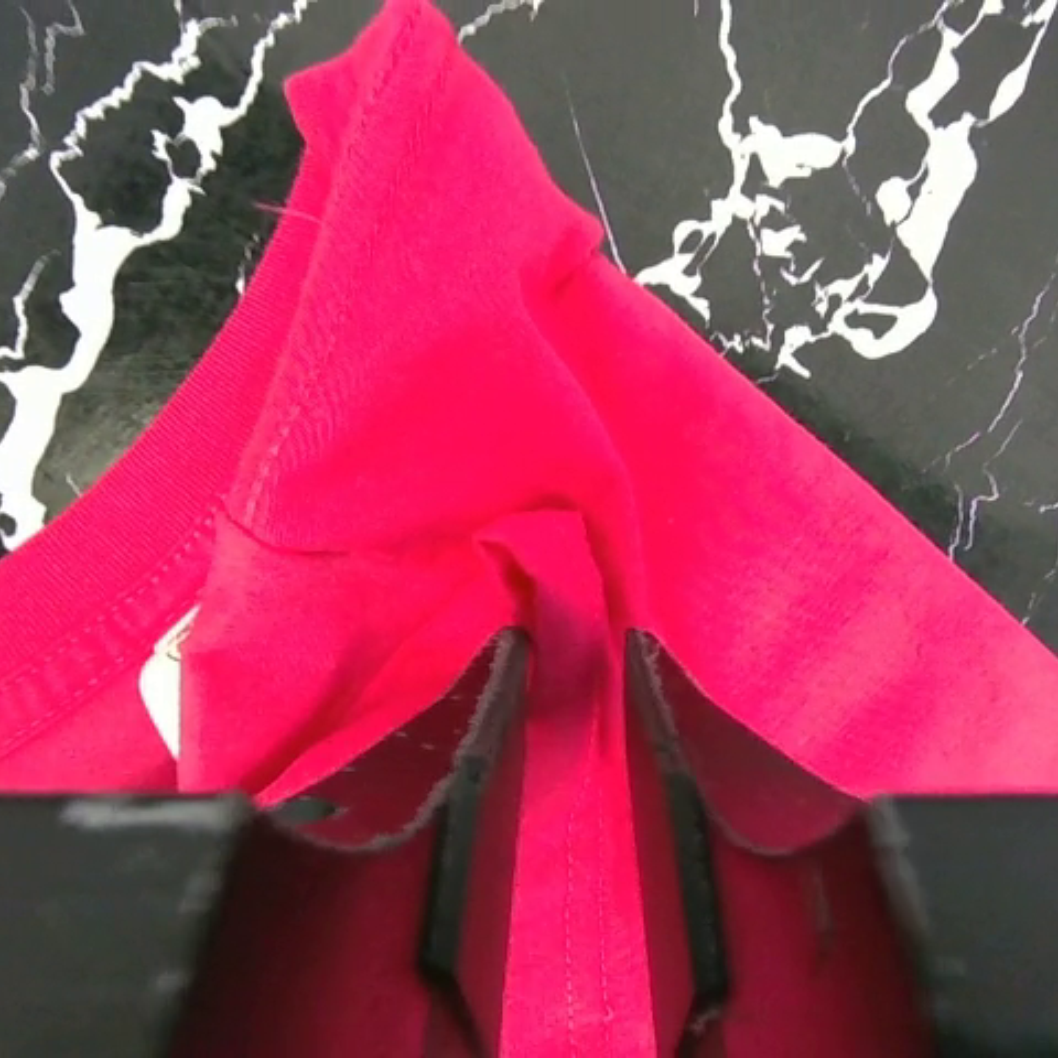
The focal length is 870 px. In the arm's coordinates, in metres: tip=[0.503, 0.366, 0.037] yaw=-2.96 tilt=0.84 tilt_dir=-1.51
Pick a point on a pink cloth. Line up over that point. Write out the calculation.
Pink cloth: at (444, 435)
Where the gripper would land: (571, 650)
Gap right in the picture ≈ -0.022 m
Gap up in the picture ≈ 0.038 m
Picture right, in the arm's axes = (cos(yaw), sin(yaw)) = (cos(-2.96), sin(-2.96)) = (-0.984, -0.181)
Picture up, in the arm's axes = (-sin(yaw), cos(yaw)) = (0.181, -0.984)
Move = gap right * picture right + gap up * picture up = -0.022 * (-0.984, -0.181) + 0.038 * (0.181, -0.984) = (0.029, -0.033) m
Goal = tip + move = (0.503, 0.366) + (0.029, -0.033) = (0.532, 0.333) m
Length of the move = sqrt(0.029^2 + (-0.033)^2) = 0.044 m
Lined up already (within 0.02 m)? 0.044 >= 0.02, so no
